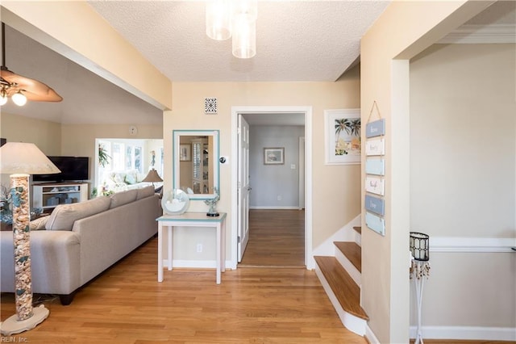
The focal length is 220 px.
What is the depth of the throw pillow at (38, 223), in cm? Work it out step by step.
Edges: (30, 223), (49, 218)
True span ~ 19.8 cm
Span in the image = sqrt((49 - 30)**2 + (223 - 218)**2) = 20 px
Distance = focal length * true span / span in the image = 220 * 19.8 / 20 = 217.8 cm
